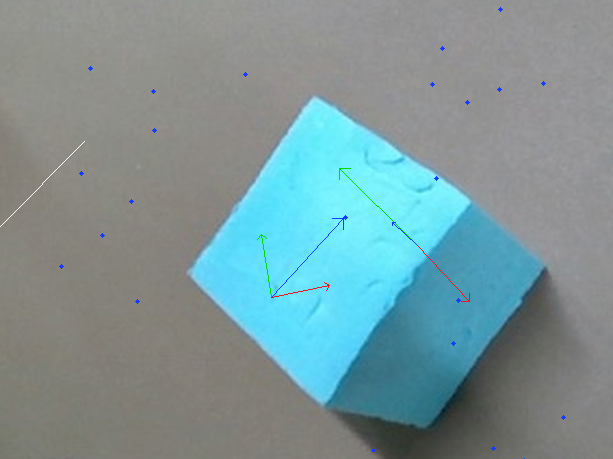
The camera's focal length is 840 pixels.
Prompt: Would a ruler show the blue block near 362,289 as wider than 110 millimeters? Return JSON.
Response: {"answer": false}

